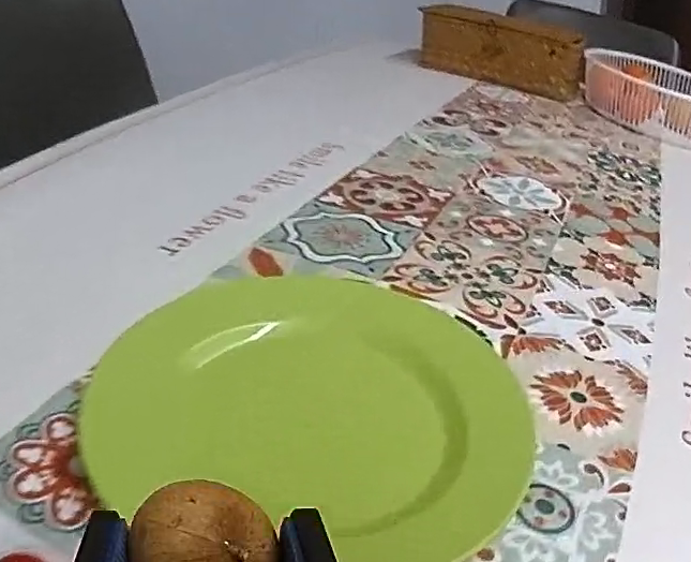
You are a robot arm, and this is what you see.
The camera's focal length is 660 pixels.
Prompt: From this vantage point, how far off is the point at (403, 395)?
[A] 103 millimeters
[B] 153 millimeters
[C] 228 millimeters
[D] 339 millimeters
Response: D

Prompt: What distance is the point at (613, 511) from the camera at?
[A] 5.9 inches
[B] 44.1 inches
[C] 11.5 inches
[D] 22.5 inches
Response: C

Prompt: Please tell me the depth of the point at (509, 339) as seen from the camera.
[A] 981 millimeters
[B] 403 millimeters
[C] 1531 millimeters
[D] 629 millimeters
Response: B

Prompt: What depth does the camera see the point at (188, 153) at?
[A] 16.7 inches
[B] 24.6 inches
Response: B

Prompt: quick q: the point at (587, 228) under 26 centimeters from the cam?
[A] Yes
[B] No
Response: B

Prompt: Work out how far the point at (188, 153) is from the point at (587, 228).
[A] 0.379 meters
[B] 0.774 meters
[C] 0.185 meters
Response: A

